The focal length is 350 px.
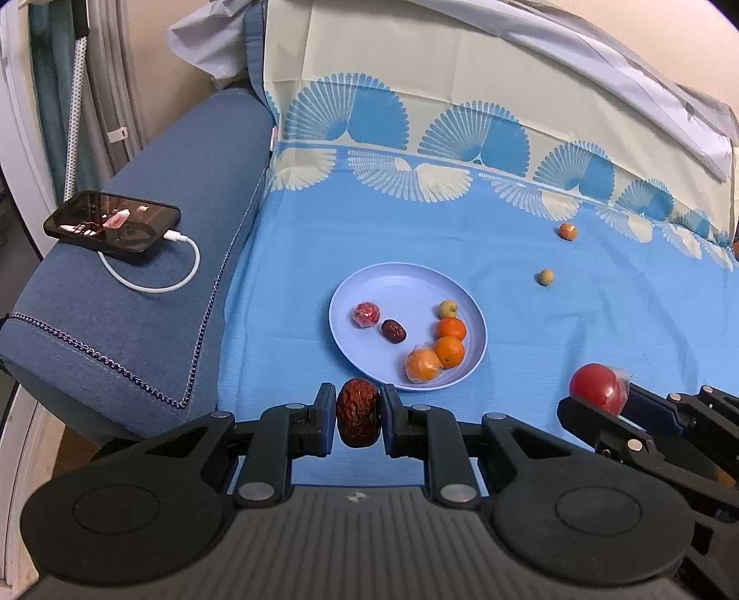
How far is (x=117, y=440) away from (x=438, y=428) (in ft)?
1.058

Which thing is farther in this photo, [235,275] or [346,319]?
[235,275]

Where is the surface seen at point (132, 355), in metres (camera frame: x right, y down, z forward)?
(-0.185, 0.039, 0.234)

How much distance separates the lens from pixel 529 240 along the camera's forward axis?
59.1 centimetres

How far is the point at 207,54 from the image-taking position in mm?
531

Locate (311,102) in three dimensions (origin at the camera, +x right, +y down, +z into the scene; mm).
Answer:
(-98, -420, 608)

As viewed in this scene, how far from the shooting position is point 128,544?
0.121ft

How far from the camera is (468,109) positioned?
0.630 metres

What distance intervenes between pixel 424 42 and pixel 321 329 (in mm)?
609

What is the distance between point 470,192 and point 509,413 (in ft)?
1.584

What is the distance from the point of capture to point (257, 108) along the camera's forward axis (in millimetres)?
587

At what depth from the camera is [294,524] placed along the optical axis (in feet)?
0.168

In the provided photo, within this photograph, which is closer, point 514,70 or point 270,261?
point 270,261

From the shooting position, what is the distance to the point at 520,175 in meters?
0.725

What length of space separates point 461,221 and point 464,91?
30.5cm

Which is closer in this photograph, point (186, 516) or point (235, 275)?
point (186, 516)

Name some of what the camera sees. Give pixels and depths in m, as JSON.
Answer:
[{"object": "denim-blue armrest", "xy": [151, 278], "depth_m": 0.267}, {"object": "blue cloth", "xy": [416, 240], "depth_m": 0.560}]

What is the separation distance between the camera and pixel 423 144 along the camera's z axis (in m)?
0.686
